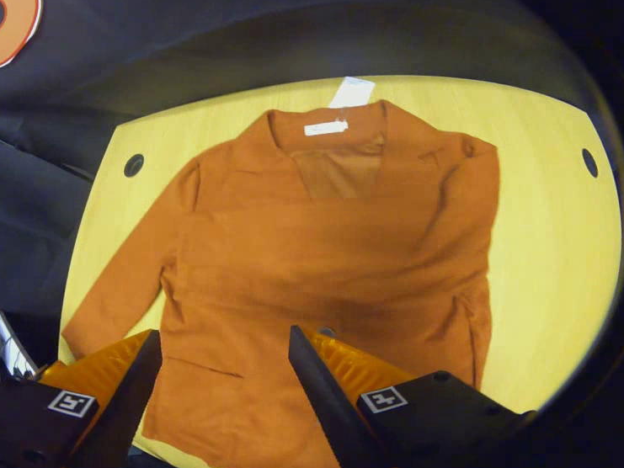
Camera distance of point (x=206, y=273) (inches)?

12.9

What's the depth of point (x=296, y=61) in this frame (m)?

0.330

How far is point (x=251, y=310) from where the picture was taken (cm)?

30.0

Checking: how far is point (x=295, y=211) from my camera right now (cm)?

32.5

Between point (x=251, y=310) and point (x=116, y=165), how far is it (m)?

0.482

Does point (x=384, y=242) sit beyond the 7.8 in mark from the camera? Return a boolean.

True

